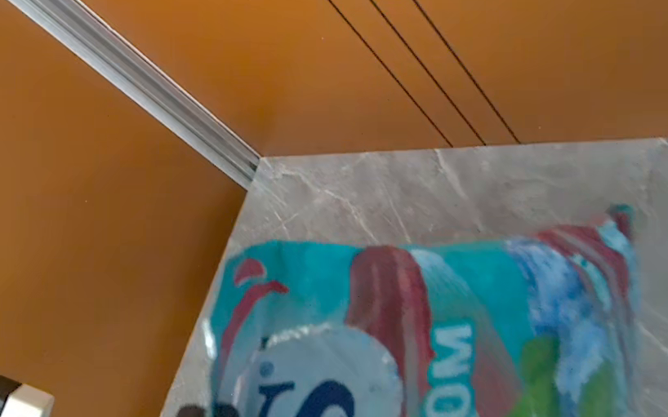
[request] From where this photo was taken, how far away is the point at (483, 95)?
1: 57.4 centimeters 2: 31.4 centimeters
[reply] 1
[request] What depth does the camera see the point at (653, 206) at?
1: 31.8 centimeters 2: 53.3 centimeters
[reply] 2
[request] please estimate depth for the point at (616, 2)
1: 78.8 centimeters 2: 43.5 centimeters
[reply] 2
[request] Quick one: depth of the point at (465, 55)?
1: 180.2 centimeters 2: 52.8 centimeters 3: 97.5 centimeters
[reply] 2
[request] What's the camera's distance to the point at (8, 144)?
1: 84.4 centimeters 2: 60.2 centimeters
[reply] 2
[request] How far from the point at (465, 55) is the point at (579, 181)?
1: 15.4 centimeters 2: 8.7 centimeters
[reply] 1
